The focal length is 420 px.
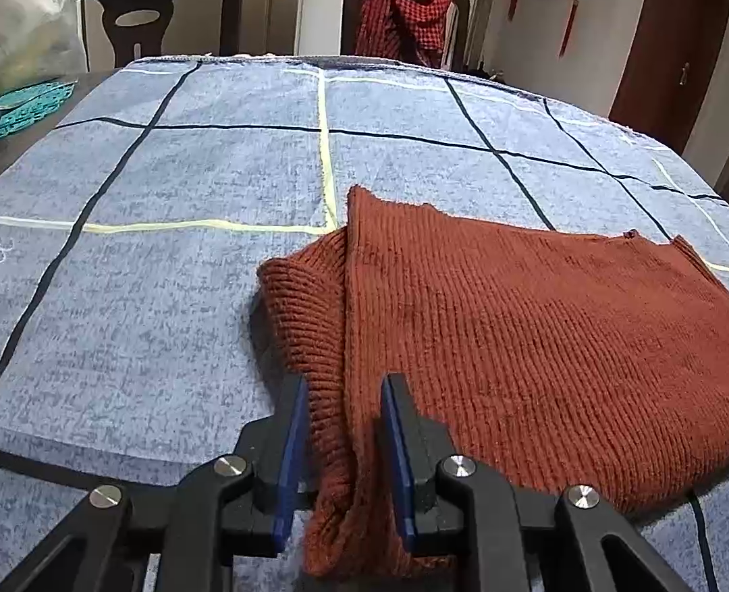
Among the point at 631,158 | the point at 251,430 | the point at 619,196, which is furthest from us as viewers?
the point at 631,158

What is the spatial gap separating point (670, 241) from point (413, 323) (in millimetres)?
323

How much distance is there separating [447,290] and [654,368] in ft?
0.389

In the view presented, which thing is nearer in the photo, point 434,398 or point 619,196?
point 434,398

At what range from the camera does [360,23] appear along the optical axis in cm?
99.3

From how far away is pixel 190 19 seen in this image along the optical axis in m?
0.646

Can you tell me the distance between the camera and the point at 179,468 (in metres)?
0.130

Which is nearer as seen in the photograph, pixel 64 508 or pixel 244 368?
pixel 64 508

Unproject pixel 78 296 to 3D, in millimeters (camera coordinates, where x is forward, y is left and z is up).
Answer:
(175, 144, -2)

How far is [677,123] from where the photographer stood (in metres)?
2.222

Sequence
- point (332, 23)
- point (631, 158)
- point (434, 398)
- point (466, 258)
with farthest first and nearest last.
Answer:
1. point (332, 23)
2. point (631, 158)
3. point (466, 258)
4. point (434, 398)

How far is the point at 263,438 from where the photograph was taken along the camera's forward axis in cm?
9.0

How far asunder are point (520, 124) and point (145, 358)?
1.557 feet

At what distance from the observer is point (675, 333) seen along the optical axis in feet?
0.650

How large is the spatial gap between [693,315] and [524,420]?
17.6 centimetres

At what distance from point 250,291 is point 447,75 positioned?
453 mm

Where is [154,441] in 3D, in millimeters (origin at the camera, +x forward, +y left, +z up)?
(134, 77, -55)

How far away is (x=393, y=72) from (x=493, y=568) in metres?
0.543

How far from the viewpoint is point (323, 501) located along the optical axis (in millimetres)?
114

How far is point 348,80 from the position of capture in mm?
457

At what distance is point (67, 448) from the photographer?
120 millimetres

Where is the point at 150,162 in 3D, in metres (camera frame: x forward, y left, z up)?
(0.275, 0.161, 0.101)

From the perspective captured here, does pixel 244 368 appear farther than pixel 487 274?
No
